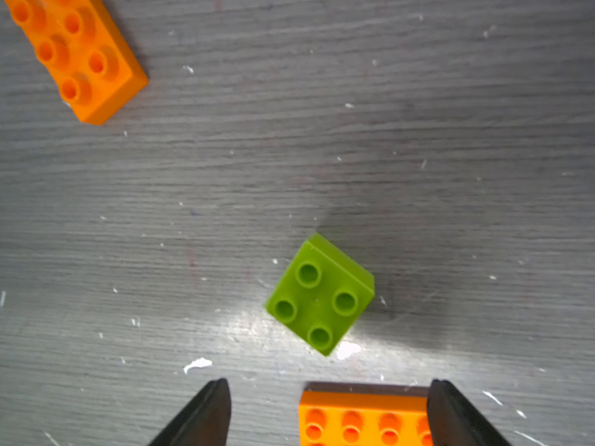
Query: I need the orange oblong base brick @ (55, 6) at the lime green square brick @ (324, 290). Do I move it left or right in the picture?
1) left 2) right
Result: 2
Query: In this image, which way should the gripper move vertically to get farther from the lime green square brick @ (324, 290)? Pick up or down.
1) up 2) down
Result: 2
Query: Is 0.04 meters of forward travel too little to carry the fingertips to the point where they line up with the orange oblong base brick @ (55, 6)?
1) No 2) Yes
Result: 2
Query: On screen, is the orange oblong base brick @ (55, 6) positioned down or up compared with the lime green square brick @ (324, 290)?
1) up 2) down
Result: 1
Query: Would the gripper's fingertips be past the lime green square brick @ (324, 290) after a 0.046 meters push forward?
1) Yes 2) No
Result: 1
